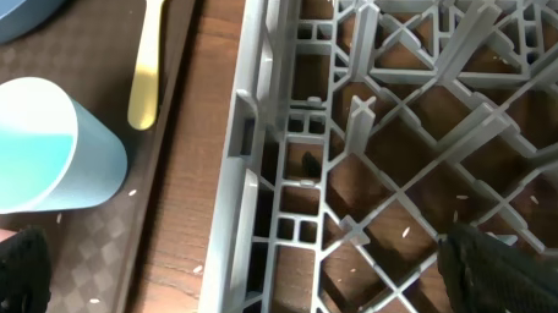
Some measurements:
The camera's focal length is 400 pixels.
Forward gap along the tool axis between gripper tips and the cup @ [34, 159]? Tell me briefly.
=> Close to 152mm.
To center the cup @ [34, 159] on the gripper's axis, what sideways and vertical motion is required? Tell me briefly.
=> Move 135mm to the left and 64mm down.
